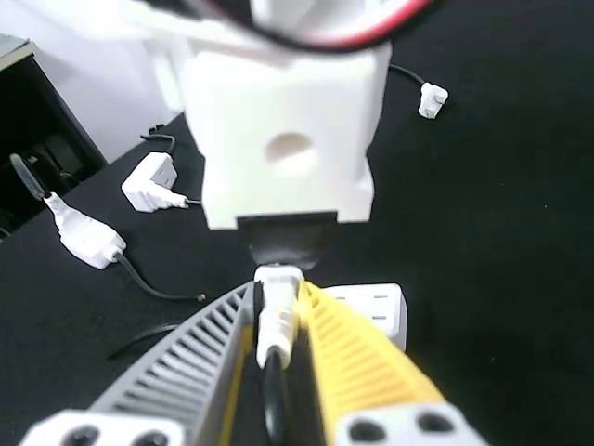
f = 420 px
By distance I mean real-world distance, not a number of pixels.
Question: Please compute the straight-line distance between pixel column 560, row 385 and pixel column 158, row 241.
Answer: About 27.1 cm, straight-line.

Question: Please compute the straight-line distance between pixel column 422, row 405 and pixel column 390, row 124.
Answer: About 30.7 cm, straight-line.

Question: Please compute the straight-line distance between pixel column 558, row 416 and pixel column 215, row 368.
Answer: About 16.0 cm, straight-line.

Question: What depth would a depth sensor at the camera report for pixel column 158, row 241?
Answer: Estimated at 33.2 cm.

Question: I want to know how far pixel column 463, row 332 is from the camera.
Answer: Maybe 21.2 cm.

Question: Assess if pixel column 560, row 385 is at a larger distance from the camera than pixel column 422, row 405. Write 1 for yes and 0 for no.
Answer: 1

Question: What's the depth to pixel column 558, row 416?
Answer: I'd say 17.4 cm.

